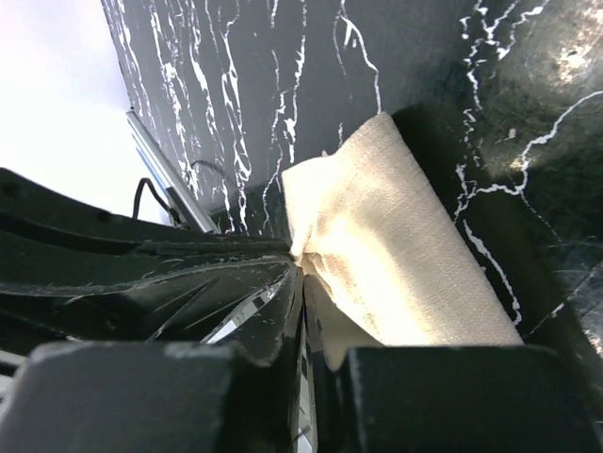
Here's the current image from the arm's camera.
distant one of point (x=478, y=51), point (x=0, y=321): Point (x=0, y=321).
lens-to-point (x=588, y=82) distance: 8.2 cm.
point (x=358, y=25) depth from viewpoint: 13.2 cm.
